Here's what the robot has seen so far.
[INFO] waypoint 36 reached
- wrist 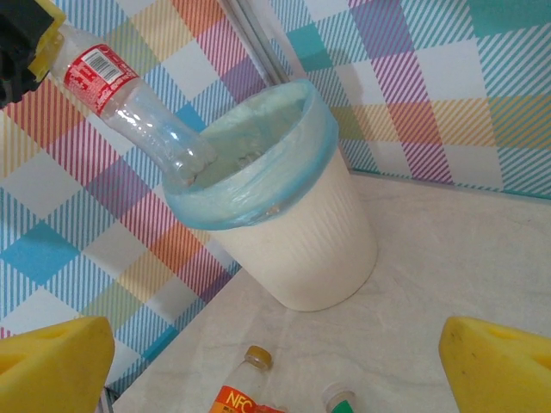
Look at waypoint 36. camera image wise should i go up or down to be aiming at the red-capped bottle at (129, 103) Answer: up
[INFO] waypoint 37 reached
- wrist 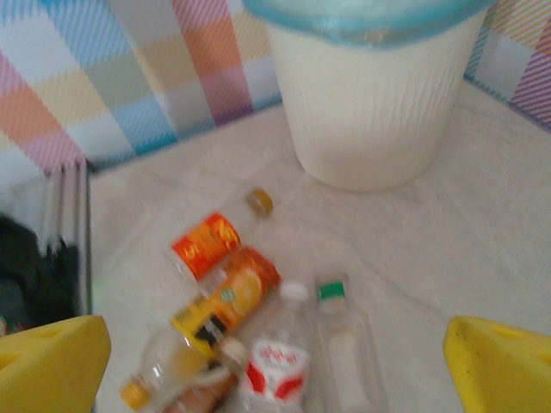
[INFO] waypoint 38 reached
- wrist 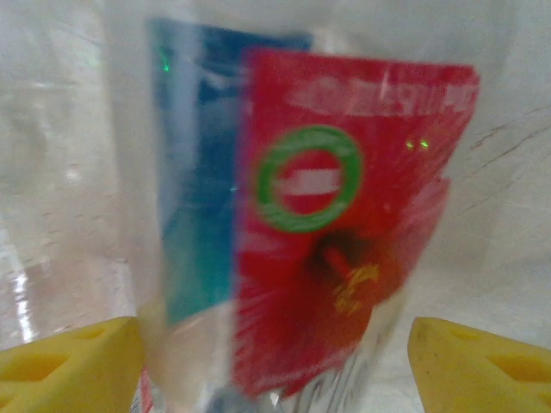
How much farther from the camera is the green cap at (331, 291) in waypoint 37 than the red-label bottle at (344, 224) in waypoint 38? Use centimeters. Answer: 29
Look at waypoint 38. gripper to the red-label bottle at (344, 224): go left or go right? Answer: right
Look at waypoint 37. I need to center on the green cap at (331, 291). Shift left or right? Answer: right
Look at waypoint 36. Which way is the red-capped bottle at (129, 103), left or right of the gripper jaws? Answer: left
